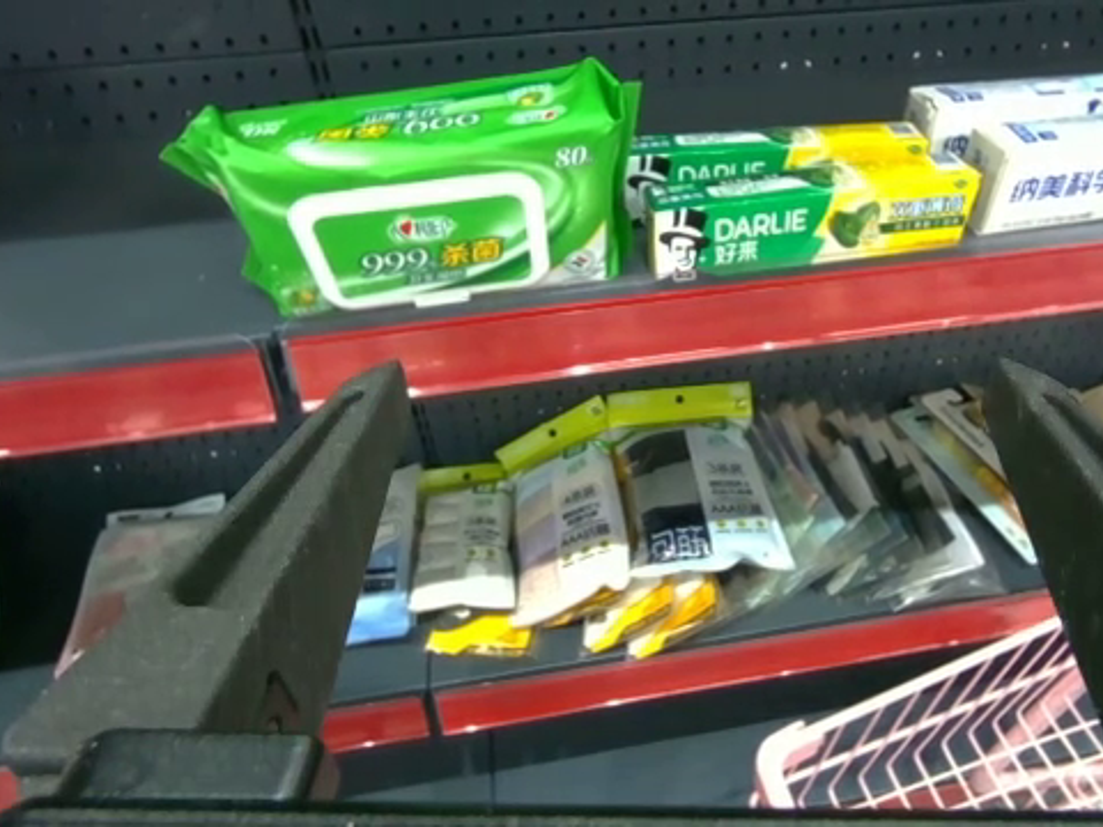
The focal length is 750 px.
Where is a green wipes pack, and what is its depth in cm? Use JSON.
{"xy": [423, 196], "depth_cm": 35.1}
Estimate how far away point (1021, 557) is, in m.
1.010
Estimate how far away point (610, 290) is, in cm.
42.5
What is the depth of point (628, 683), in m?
0.839
